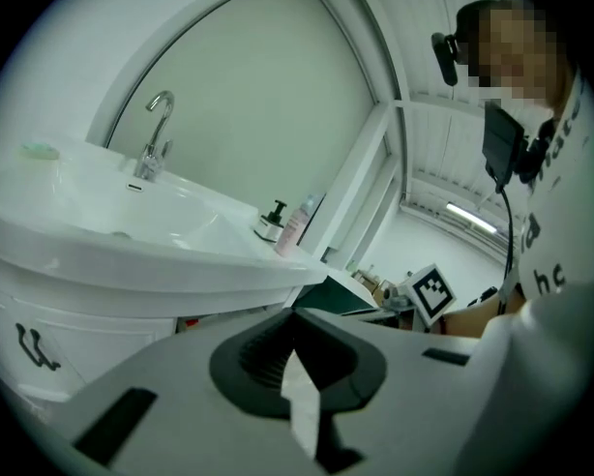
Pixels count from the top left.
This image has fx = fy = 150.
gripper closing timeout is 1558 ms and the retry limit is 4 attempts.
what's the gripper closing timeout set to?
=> the gripper closing timeout is 1558 ms.
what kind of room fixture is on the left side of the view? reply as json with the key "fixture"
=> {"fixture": "bathroom sink"}
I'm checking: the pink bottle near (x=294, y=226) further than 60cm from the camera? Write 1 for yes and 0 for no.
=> 0
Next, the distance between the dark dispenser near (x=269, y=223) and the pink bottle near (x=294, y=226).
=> 10.2cm
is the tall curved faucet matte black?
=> no, the faucet is shiny silver chrome.
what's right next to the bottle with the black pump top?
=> a pink bottle
